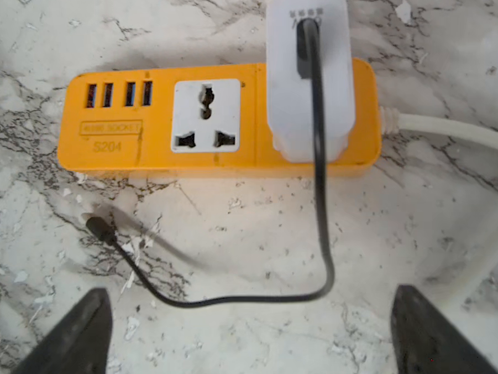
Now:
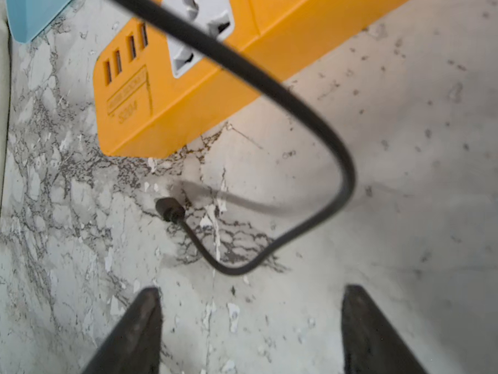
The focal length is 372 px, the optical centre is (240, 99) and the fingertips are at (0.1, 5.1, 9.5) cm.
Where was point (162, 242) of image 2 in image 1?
[70, 247]
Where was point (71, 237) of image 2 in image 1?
out of view
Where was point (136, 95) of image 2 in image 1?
[123, 138]
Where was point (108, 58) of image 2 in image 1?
[95, 84]
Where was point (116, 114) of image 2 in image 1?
[91, 140]
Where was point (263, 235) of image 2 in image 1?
[180, 276]
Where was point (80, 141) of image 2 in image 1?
out of view
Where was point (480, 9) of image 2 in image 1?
[359, 205]
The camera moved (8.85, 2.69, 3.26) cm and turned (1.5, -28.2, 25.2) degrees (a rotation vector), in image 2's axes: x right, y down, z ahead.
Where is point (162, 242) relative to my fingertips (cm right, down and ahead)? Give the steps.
Same point in image 1: (70, 247)
Lens distortion: small
Corrected for the turn = (70, 247) rotated by (-1.5, 28.2, -25.2) degrees = (334, 267)
Parallax in x = 334 - 162 = 172 px
Pixels from centre = 334 - 240 = 94 px
Depth = (focal length * move right - pixels from centre * move ahead) / parallax = (372 * 8.85 - 94 * 3.26) / 172 = (3292.2 - 306.44) / 172 = 2985.76 / 172 = 17.4 cm
Right of the camera ~ -3.6 cm
Down from the camera ~ 6.2 cm
From the fingertips = (right, down, depth) - fingertips = (-3.6, 6.2, 17.4) - (0.1, 5.1, 9.5) = (-3.7, 1.1, 7.9) cm
Between the fingers? no
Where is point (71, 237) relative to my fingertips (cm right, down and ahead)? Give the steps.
Same point in image 1: out of view, so can't triangulate
Depth by eye ~ 24.8 cm
Right of the camera ~ -11.3 cm
Down from the camera ~ 8.6 cm
From the fingertips = (right, down, depth) - fingertips = (-11.3, 8.6, 24.8) - (0.1, 5.1, 9.5) = (-11.4, 3.5, 15.3) cm
Between the fingers? no
